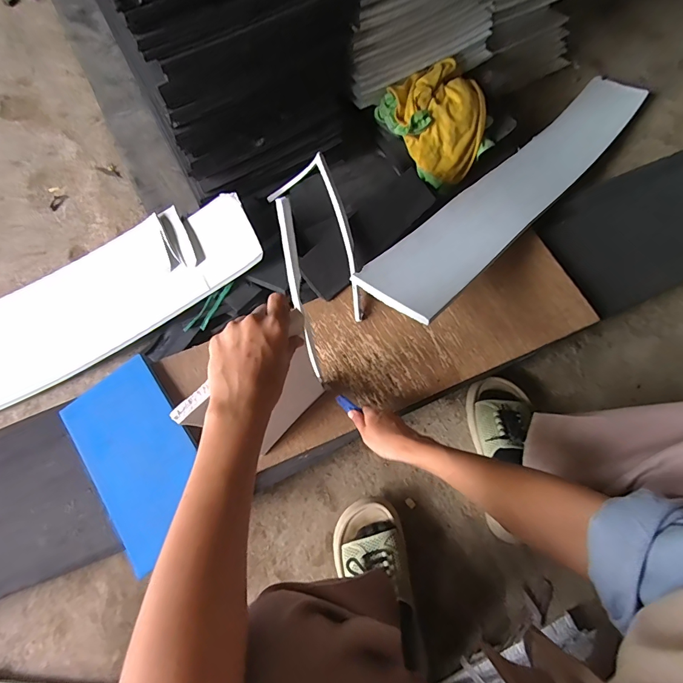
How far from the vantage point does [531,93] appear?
0.927 m

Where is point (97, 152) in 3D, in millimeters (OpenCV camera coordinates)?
(-551, -426, 920)

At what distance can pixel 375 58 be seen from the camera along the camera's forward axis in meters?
0.707

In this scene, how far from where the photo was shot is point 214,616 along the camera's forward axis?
0.724 feet

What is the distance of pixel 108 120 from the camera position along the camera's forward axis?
37.62 inches

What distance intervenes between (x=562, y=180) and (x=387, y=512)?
2.172ft

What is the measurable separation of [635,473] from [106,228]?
0.970 meters

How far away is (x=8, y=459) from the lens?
0.622 meters

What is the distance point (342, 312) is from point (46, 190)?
2.459ft

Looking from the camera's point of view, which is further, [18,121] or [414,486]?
[18,121]

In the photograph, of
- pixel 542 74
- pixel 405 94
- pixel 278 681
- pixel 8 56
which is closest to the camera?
pixel 278 681

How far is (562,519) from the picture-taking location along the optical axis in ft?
1.107

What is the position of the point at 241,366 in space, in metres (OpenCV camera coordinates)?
(-0.080, 0.020, 0.324)

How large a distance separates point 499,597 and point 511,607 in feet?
0.060

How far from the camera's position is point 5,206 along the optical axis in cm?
88.7

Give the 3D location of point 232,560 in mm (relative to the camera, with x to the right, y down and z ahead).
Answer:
(-66, 133, 247)

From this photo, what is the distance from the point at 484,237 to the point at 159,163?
0.711 metres

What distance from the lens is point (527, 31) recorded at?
87.6 cm

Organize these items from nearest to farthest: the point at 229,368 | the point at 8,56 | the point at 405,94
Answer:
the point at 229,368 → the point at 405,94 → the point at 8,56

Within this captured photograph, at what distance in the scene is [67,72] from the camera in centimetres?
103.8

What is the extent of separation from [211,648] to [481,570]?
508mm

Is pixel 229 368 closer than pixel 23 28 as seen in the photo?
Yes
